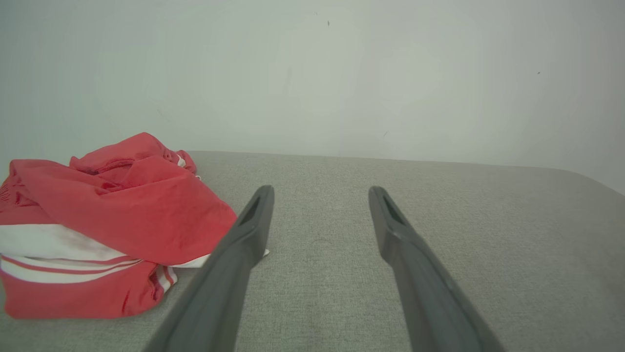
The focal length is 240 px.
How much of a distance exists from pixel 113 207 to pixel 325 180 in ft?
0.874

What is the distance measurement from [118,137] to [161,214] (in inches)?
22.49

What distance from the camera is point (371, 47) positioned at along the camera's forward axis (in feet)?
1.790

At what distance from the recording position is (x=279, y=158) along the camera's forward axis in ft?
1.484

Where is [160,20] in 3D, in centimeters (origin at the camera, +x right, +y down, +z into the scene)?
(-33.5, -36.5, 49.5)

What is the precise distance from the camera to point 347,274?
233mm

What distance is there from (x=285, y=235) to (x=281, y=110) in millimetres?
422

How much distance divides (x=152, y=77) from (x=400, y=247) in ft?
2.259

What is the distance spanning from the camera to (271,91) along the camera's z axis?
581mm

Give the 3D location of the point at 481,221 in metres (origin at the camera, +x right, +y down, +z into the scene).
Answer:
(0.229, 0.048, 0.317)

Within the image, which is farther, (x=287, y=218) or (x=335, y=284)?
(x=287, y=218)

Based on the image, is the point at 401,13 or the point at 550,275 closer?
the point at 550,275

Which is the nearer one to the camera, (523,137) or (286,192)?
(286,192)

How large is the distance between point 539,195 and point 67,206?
2.119ft

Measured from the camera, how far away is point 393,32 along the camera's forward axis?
53.3 centimetres

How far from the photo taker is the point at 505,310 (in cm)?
21.4

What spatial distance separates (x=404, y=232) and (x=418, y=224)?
0.814ft

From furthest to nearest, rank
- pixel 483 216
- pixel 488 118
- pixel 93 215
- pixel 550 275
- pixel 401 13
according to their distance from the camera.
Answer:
pixel 488 118
pixel 401 13
pixel 483 216
pixel 550 275
pixel 93 215

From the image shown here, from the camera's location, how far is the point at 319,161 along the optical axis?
17.65 inches

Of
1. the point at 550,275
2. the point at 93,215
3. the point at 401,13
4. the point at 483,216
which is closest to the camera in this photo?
the point at 93,215

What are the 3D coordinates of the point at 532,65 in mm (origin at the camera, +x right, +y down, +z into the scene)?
(568, -315, 582)

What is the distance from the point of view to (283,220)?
0.290 metres

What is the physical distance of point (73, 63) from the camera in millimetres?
521
